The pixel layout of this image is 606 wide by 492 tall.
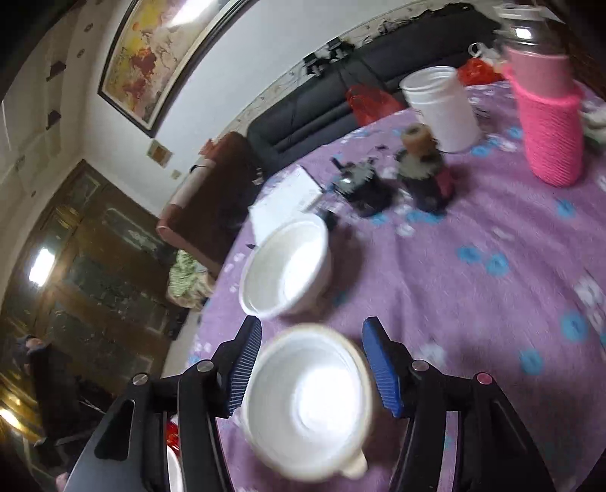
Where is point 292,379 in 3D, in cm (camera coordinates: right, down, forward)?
(-1.7, 12.3, 21.8)

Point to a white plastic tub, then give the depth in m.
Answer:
(439, 106), 0.199 m

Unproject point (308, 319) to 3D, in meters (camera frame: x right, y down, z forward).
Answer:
(-0.001, 0.070, 0.273)

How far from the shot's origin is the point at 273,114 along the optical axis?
4.131 feet

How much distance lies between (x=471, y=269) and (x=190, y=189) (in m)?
1.453

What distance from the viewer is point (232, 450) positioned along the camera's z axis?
22.3cm

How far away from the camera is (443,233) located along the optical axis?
210 millimetres

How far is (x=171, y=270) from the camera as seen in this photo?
210.6 centimetres

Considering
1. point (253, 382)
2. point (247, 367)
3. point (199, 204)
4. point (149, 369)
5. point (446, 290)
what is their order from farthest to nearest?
point (149, 369)
point (199, 204)
point (253, 382)
point (446, 290)
point (247, 367)

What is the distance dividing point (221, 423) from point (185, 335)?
8.466 feet

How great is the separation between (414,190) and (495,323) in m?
0.159

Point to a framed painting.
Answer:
(152,57)

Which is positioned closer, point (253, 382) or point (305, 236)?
point (253, 382)

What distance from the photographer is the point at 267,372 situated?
0.215 m

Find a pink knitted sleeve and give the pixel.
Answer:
(545, 125)

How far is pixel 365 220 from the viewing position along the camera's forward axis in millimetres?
301

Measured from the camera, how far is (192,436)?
0.144 feet

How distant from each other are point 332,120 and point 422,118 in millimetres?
1061

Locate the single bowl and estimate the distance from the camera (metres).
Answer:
(288, 276), 0.329 metres

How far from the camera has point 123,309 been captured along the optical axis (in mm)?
2237
